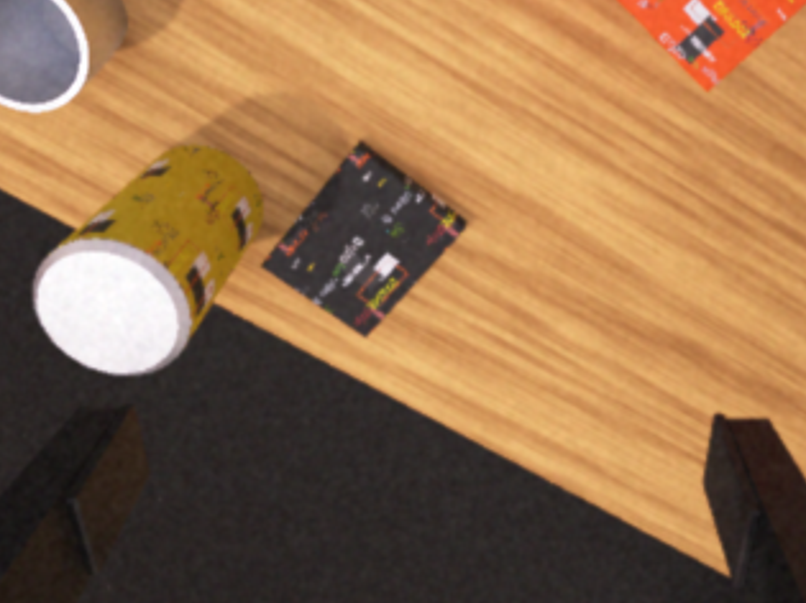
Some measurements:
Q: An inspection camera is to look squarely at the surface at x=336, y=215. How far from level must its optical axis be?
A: 90 degrees.
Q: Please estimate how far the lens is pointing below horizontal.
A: 59 degrees.
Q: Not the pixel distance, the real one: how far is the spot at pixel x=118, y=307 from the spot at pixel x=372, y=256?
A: 0.14 meters.
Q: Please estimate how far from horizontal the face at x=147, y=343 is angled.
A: 0 degrees.
